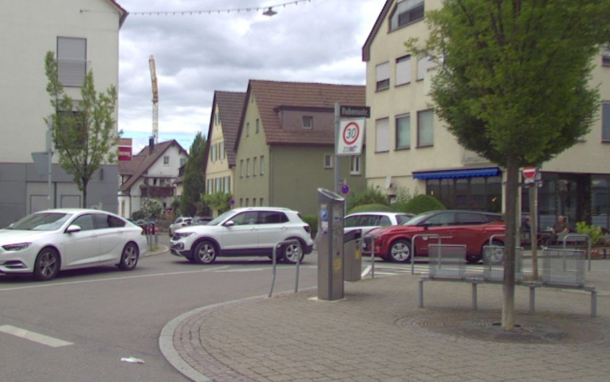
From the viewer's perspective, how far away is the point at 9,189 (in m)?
26.3

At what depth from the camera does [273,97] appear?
151 ft

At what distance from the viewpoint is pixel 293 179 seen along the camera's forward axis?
4346cm

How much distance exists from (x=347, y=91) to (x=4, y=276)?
39.5 m

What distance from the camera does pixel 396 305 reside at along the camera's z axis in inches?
400

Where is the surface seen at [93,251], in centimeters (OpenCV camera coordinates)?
(-456, 128, 1340)

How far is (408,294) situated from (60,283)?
21.9 ft

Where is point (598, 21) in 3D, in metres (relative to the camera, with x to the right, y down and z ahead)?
(2.98, -1.71, 7.37)

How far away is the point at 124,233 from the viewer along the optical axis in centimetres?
1460

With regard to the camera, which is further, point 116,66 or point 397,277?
point 116,66

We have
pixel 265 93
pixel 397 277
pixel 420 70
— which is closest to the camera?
pixel 397 277

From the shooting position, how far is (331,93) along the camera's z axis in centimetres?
4821

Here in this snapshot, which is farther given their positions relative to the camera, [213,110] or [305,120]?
[213,110]

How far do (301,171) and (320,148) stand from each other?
6.40ft

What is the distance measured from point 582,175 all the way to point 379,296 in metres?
21.7

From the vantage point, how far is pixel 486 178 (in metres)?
28.3

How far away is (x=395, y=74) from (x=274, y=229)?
18.2 m

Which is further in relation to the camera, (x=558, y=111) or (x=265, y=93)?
(x=265, y=93)

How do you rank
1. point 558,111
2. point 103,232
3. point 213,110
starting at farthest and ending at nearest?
point 213,110 > point 103,232 > point 558,111

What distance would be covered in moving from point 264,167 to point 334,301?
33676 mm

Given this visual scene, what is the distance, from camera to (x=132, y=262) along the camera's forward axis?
48.8ft

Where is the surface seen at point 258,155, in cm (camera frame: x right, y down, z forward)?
(-333, -240, 4503)

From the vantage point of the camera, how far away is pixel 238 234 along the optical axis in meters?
17.7
